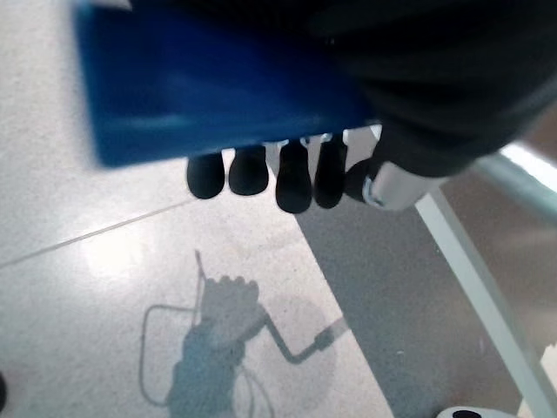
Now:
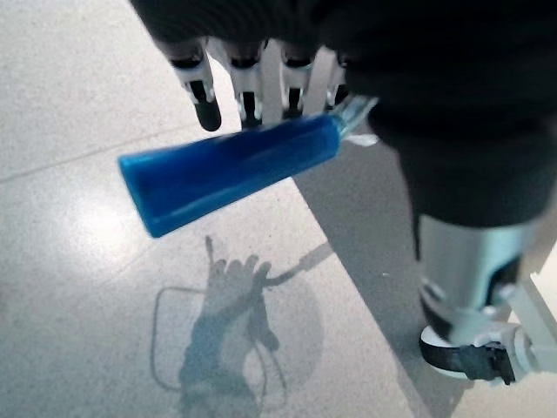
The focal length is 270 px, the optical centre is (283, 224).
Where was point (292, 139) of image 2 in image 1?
moved
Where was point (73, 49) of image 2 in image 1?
hidden
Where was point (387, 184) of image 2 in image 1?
[403, 251]
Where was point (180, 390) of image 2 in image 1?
out of view
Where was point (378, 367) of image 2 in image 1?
out of view
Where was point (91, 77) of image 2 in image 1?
hidden
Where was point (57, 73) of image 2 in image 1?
hidden
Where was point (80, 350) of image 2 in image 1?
out of view
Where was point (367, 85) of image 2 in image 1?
on the gripper
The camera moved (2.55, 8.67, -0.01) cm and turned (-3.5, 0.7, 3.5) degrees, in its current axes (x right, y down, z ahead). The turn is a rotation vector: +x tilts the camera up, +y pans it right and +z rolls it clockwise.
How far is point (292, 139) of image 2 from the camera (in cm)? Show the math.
In image 1: it moved, so can't triangulate
Estimated depth ≈ 14.6 cm
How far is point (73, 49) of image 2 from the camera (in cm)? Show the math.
In image 1: hidden, so can't triangulate
Estimated depth ≈ 39.1 cm
